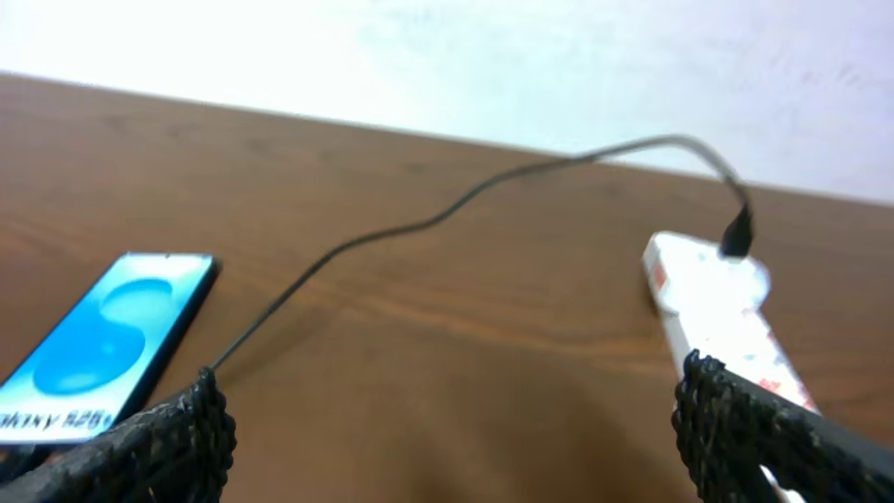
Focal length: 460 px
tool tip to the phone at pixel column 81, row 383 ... 25.9 cm
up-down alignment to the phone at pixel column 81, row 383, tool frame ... 10.2 cm down
